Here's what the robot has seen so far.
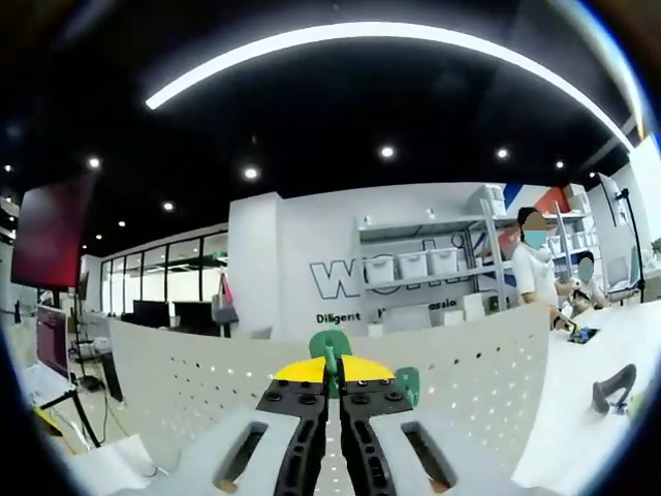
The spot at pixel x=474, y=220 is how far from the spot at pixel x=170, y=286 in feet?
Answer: 16.8
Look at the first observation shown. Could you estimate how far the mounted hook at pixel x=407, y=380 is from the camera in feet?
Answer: 0.6
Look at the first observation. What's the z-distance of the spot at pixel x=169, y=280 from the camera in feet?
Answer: 11.4
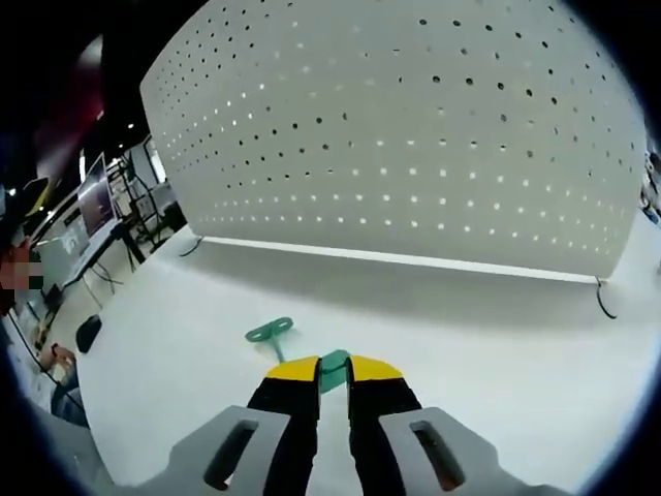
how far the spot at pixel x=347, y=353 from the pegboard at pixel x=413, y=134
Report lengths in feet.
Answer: 0.6
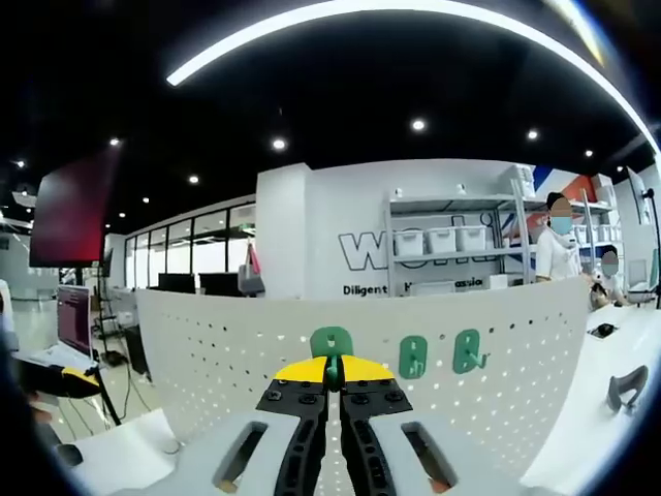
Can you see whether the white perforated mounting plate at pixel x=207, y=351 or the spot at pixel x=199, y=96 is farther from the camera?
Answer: spot at pixel x=199, y=96
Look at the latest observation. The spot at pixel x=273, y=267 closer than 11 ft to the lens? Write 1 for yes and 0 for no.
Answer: 1
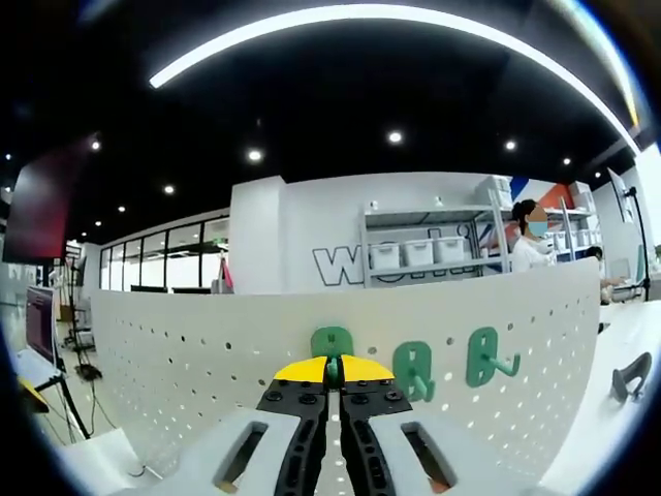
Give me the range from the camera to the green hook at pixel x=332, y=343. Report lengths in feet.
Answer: 0.4
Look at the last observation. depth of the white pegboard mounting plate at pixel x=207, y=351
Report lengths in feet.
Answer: 0.5
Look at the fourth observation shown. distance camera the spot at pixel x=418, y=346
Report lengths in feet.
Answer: 0.4
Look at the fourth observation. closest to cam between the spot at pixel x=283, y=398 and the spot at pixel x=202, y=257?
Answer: spot at pixel x=283, y=398
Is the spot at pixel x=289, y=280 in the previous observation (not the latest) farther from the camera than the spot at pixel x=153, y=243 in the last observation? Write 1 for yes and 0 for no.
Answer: 0
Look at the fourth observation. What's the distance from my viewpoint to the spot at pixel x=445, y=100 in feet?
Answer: 5.6
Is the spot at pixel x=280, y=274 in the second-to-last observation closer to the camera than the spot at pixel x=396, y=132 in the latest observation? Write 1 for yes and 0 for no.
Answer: 0
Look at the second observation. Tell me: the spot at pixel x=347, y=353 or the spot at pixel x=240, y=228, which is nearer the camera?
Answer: spot at pixel x=347, y=353
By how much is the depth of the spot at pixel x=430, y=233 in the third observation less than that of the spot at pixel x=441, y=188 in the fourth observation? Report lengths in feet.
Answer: 2.2
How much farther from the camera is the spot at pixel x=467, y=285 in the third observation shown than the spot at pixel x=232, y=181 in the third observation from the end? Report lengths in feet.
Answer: 6.6
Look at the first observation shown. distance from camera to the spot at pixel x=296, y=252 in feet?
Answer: 9.1
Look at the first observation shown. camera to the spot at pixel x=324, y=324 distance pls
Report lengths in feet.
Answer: 8.4
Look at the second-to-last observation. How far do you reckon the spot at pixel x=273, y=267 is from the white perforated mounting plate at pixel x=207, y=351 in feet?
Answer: 8.0
